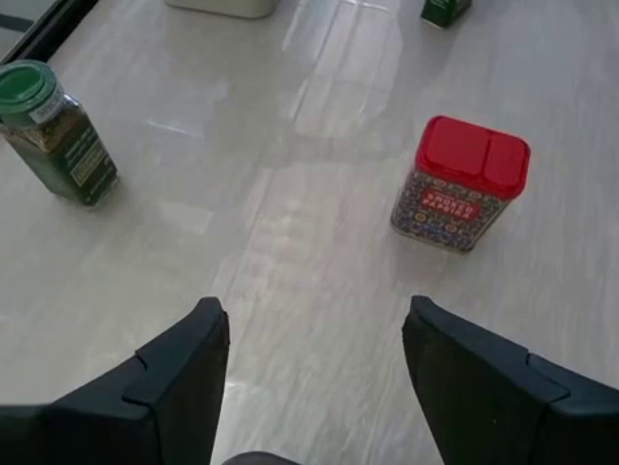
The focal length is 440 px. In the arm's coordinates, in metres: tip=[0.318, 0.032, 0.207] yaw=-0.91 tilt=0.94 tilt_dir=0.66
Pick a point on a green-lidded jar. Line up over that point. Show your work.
Green-lidded jar: pixel (46, 127)
Where the gripper would land: (291, 448)
Error right in the image ≈ -0.162 m
Error up in the image ≈ 0.179 m
Image right, in the arm's axes = (cos(yaw), sin(yaw)) = (cos(-0.91), sin(-0.91)) = (0.614, -0.790)
Image up, in the arm's axes = (-sin(yaw), cos(yaw)) = (0.790, 0.614)
Move = error right * image right + error up * image up = -0.162 * (0.614, -0.790) + 0.179 * (0.790, 0.614) = (0.042, 0.238) m
Goal = tip + move = (0.318, 0.032) + (0.042, 0.238) = (0.360, 0.270) m
Length of the move = sqrt(0.042^2 + 0.238^2) = 0.242 m
Already lined up (within 0.02 m)? 0.242 >= 0.02, so no
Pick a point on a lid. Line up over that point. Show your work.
Lid: pixel (472, 156)
Where the gripper would land: (291, 448)
Error right in the image ≈ 0.111 m
Error up in the image ≈ 0.151 m
Image right, in the arm's axes = (cos(yaw), sin(yaw)) = (cos(-0.91), sin(-0.91)) = (0.614, -0.790)
Image up, in the arm's axes = (-sin(yaw), cos(yaw)) = (0.790, 0.614)
Move = error right * image right + error up * image up = 0.111 * (0.614, -0.790) + 0.151 * (0.790, 0.614) = (0.187, 0.005) m
Goal = tip + move = (0.318, 0.032) + (0.187, 0.005) = (0.505, 0.037) m
Length of the move = sqrt(0.187^2 + 0.005^2) = 0.187 m
Already lined up (within 0.02 m)? 0.187 >= 0.02, so no
